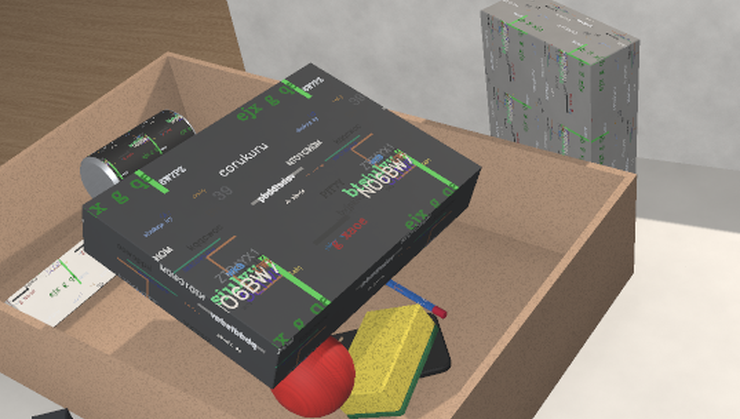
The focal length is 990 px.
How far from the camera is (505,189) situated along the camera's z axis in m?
0.98

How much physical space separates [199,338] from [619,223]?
419 millimetres

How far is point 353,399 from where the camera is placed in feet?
2.73

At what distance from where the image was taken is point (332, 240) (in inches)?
31.74

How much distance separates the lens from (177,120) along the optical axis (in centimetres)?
110.8

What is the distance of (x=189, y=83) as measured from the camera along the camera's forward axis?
1201 mm

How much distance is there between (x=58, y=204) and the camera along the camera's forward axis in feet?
3.67

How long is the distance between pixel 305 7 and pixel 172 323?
1.993ft

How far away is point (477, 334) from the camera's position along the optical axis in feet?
3.02

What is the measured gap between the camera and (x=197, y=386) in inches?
36.26

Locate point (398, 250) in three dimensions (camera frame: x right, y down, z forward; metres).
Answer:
(0.024, 0.034, 0.832)

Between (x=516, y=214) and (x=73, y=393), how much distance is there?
1.497ft

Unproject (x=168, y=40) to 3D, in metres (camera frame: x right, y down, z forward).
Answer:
(-0.579, -0.486, 2.896)

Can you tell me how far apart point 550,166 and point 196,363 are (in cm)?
38.6
